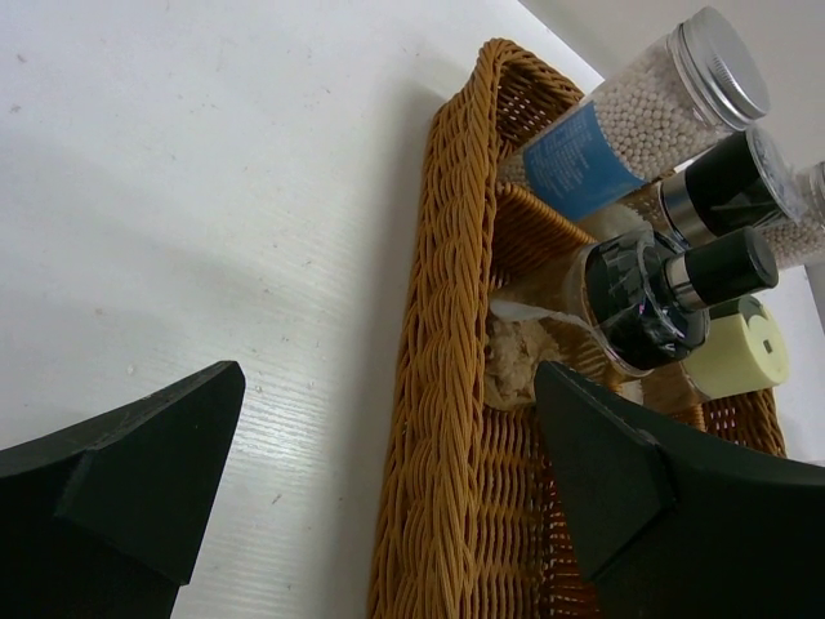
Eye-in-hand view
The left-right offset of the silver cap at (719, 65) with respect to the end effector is 14.2 cm to the right.
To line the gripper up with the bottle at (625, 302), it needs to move 9.2 cm to the right.
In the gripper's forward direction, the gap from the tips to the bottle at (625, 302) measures 4.6 cm.
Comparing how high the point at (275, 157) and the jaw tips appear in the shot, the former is higher.
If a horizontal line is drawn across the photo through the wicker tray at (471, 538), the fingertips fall above it.
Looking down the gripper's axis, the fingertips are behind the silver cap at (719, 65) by 13.9 cm.
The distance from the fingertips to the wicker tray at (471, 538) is 7.5 cm.
